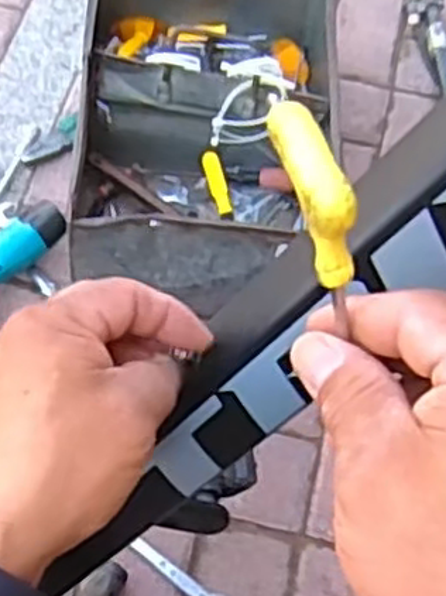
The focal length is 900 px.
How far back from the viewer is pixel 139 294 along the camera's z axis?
0.379m

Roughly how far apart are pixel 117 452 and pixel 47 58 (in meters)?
0.914

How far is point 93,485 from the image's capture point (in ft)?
1.079

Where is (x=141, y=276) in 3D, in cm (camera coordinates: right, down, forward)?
(-7.8, -2.1, 86.3)

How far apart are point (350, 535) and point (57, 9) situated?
1066 mm

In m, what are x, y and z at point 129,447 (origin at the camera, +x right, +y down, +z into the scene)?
(-0.036, 0.056, 0.337)

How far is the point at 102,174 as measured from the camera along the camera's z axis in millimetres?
1010

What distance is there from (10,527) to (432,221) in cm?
18.9

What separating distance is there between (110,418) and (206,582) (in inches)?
22.19

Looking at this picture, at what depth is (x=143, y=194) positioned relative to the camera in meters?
1.013

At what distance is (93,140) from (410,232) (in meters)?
0.707

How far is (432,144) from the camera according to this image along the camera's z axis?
34.1 cm

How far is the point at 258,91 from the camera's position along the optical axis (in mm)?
948

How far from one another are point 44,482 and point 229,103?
69.2cm

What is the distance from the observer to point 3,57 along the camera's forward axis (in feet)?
3.763

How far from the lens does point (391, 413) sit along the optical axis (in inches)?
10.65

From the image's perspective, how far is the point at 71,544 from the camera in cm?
33.0

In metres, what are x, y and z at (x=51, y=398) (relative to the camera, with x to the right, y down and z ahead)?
(-0.064, 0.037, 0.331)
